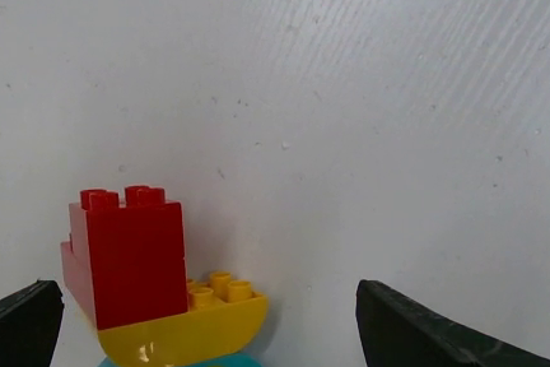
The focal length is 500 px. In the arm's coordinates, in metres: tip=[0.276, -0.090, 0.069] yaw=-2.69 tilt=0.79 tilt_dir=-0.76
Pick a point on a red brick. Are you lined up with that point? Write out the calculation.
Red brick: at (129, 259)
Spot straight below the gripper: (259, 255)
Gap right in the image ≈ -0.025 m
Gap up in the image ≈ 0.009 m
Image right, in the arm's axes = (cos(yaw), sin(yaw)) = (cos(-2.69), sin(-2.69)) = (-0.900, -0.436)
Image up, in the arm's axes = (-sin(yaw), cos(yaw)) = (0.436, -0.900)
Move = gap right × image right + gap up × image up = -0.025 × (-0.900, -0.436) + 0.009 × (0.436, -0.900) = (0.026, 0.003) m
Target = tip + move = (0.276, -0.090) + (0.026, 0.003) = (0.302, -0.087) m
Distance to move = √(0.026² + 0.003²) = 0.026 m
Lined up (within 0.02 m)? 0.026 ≥ 0.02, so no
